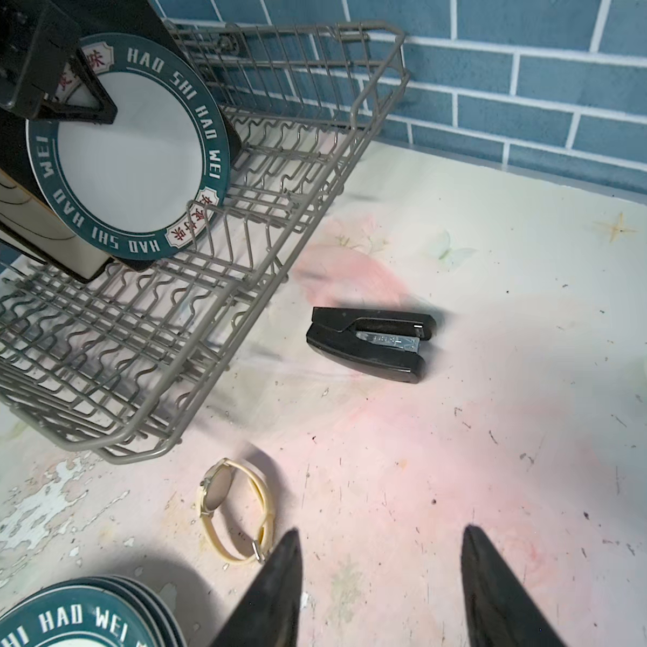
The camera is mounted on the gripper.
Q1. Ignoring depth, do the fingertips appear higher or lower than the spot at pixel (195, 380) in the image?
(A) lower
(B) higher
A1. (A)

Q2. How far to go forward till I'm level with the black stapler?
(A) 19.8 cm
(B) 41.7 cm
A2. (A)

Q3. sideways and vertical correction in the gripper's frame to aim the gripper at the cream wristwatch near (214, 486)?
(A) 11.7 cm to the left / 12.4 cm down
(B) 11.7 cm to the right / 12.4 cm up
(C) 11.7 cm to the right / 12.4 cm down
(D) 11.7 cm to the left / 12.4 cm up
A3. (A)

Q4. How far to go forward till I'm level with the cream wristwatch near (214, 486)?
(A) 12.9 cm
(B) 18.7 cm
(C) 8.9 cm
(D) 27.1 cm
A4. (A)

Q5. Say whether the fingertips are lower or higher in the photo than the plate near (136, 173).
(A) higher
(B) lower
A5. (B)

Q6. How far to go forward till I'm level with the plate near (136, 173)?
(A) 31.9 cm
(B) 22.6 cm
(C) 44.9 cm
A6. (A)

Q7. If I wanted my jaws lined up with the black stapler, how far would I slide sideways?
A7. 0.4 cm to the left

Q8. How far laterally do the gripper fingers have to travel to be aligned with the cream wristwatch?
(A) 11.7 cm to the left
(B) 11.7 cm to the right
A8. (A)

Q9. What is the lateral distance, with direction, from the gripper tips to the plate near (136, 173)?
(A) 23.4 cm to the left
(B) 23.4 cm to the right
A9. (A)

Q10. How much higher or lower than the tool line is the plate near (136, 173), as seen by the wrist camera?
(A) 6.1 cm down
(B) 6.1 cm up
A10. (B)

